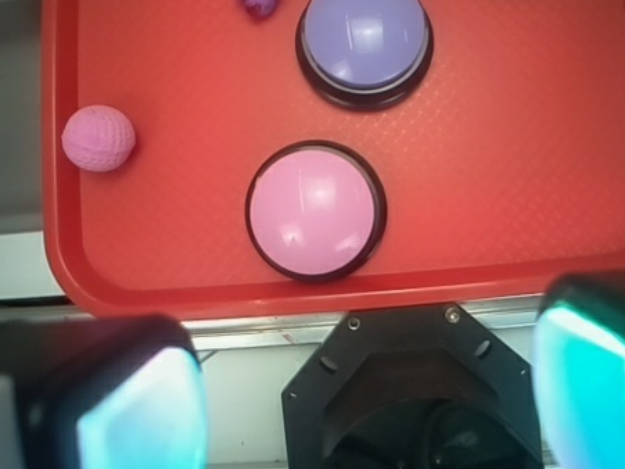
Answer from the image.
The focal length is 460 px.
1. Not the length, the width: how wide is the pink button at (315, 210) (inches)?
My estimate is 3.2 in.
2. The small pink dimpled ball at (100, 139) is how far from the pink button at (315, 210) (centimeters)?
Straight line: 13.6 cm.
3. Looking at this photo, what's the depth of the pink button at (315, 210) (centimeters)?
Roughly 25.9 cm from the viewpoint.
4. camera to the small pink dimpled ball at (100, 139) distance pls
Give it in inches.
Close to 10.5 in.
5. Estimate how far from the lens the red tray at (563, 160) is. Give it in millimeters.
Depth: 297 mm.
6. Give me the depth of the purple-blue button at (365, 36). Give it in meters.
Around 0.270 m.
